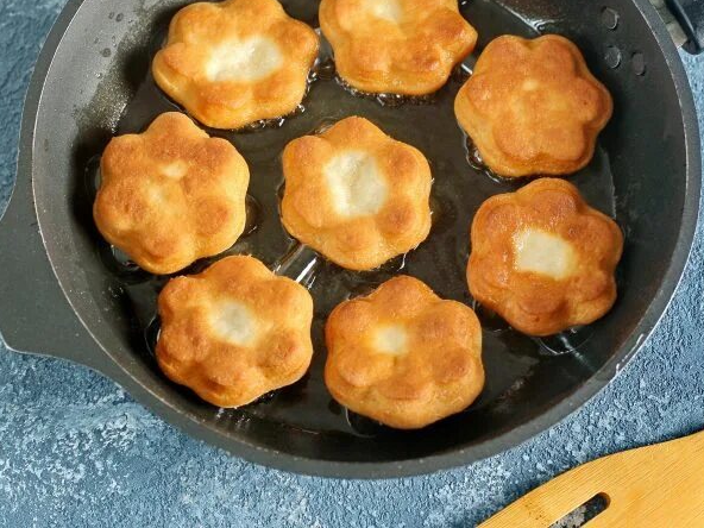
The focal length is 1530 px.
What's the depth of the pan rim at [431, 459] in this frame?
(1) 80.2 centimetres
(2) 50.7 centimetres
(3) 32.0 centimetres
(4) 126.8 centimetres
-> 2
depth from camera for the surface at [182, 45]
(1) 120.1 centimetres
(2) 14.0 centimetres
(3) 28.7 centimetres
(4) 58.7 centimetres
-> 4
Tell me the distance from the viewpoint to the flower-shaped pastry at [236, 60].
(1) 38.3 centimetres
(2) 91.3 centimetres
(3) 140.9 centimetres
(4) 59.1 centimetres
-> 4
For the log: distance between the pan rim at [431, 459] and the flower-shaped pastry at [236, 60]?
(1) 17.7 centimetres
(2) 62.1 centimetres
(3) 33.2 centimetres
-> 1
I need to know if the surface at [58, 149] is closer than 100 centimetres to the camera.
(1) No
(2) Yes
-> 2
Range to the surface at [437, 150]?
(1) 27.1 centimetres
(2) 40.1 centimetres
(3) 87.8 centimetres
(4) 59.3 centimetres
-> 4
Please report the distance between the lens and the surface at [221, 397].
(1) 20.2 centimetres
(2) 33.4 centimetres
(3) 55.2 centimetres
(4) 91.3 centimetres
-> 3
